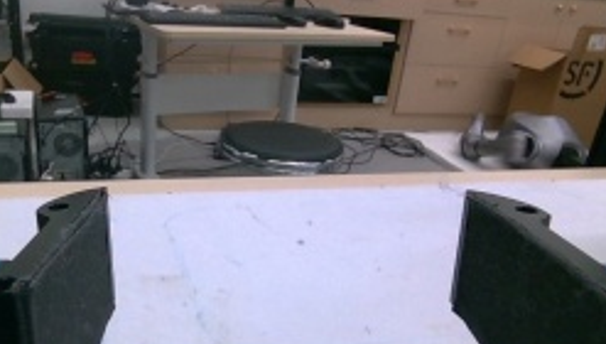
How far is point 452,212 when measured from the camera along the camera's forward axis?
0.476 metres

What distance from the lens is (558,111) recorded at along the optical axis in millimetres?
2984

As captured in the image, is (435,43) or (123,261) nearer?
(123,261)

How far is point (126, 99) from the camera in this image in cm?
269.0

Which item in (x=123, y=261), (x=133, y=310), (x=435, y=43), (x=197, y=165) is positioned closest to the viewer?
(x=133, y=310)

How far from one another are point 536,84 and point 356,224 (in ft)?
9.675

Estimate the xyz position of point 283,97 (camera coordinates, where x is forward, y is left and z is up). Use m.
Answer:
(2.132, 0.084, 0.294)

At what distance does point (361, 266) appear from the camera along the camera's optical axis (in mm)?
368

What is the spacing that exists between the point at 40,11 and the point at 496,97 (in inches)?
103.10

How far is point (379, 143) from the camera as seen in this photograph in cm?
283.3

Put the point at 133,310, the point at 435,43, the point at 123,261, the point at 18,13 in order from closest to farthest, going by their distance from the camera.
the point at 133,310, the point at 123,261, the point at 18,13, the point at 435,43

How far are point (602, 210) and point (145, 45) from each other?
61.64 inches

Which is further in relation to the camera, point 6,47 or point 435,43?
point 435,43

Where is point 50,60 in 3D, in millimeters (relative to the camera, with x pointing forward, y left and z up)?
(2547, 1261, 561)

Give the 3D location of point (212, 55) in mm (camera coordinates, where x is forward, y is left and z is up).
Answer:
(2542, 439, 556)

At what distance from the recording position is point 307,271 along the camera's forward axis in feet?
1.157

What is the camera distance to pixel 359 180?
22.56 inches

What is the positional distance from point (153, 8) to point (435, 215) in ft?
4.668

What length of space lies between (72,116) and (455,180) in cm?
132.0

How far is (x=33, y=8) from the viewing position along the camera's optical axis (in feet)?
8.852

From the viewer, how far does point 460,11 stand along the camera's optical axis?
3023mm

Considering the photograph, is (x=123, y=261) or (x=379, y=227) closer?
(x=123, y=261)

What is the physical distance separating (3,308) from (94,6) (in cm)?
309.1
